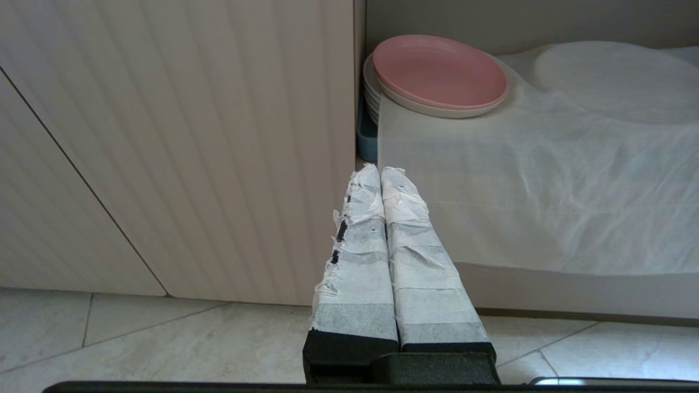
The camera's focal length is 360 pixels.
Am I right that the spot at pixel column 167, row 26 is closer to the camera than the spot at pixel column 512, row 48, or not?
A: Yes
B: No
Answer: A: Yes
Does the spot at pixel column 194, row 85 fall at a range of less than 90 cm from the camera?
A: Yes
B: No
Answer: A: Yes
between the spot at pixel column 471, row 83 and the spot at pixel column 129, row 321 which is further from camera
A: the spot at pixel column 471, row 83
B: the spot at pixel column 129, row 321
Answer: B: the spot at pixel column 129, row 321
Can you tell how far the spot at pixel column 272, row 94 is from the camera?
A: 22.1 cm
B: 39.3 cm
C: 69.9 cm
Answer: B: 39.3 cm
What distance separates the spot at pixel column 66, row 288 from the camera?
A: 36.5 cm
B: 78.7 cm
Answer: B: 78.7 cm
